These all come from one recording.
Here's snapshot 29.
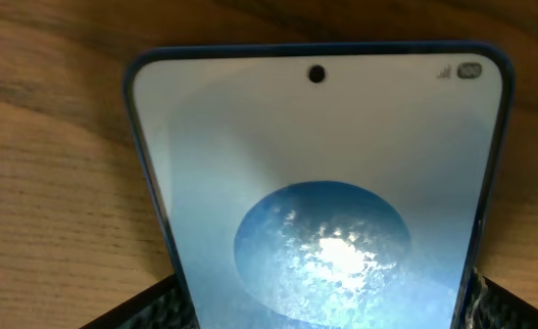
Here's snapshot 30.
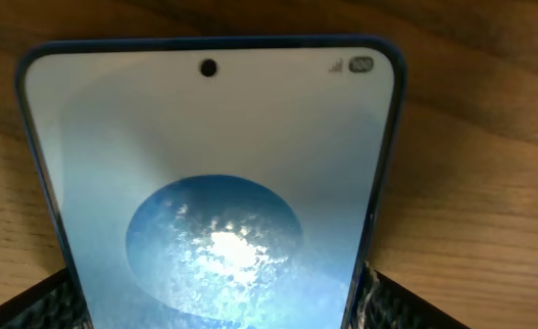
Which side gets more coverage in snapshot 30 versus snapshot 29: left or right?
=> Right.
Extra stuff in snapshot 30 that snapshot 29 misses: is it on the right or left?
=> Right.
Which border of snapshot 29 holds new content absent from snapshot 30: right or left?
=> Left.
